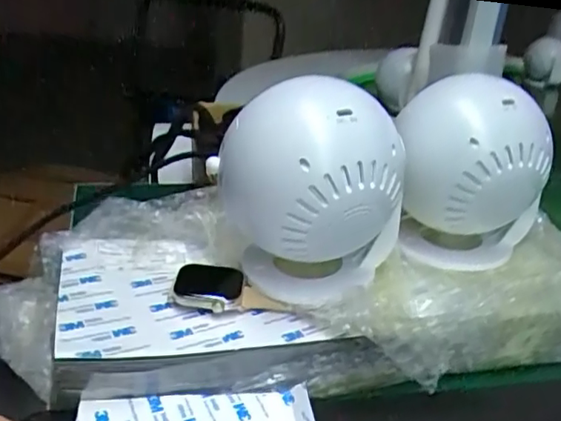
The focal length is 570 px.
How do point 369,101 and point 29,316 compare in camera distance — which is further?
point 29,316

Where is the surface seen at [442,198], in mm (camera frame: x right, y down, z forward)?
(101, -8, 358)

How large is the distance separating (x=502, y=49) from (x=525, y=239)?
20.5 cm

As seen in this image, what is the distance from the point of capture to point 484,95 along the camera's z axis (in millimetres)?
347

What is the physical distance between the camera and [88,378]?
0.29m

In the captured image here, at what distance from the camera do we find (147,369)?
0.968 ft

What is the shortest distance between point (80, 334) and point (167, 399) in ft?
0.19

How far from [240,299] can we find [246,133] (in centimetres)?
9.7

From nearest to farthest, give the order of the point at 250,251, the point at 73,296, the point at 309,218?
the point at 309,218 < the point at 73,296 < the point at 250,251

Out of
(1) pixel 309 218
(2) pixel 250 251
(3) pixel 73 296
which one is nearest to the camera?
(1) pixel 309 218

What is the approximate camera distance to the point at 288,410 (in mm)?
304

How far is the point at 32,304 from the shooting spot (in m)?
0.34

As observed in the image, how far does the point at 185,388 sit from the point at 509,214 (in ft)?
0.77

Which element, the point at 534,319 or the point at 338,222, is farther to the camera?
the point at 534,319

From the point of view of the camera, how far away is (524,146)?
34.8 cm

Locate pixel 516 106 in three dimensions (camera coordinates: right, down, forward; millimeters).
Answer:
(146, -64, 353)

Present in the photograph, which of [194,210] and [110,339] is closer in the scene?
[110,339]

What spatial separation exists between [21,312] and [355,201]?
0.21 meters

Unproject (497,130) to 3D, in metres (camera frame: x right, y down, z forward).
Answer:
(0.131, -0.048, 0.344)

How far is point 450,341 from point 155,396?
0.17 metres

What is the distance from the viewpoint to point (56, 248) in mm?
368

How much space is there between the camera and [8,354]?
329 millimetres

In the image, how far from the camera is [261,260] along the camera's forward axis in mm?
370
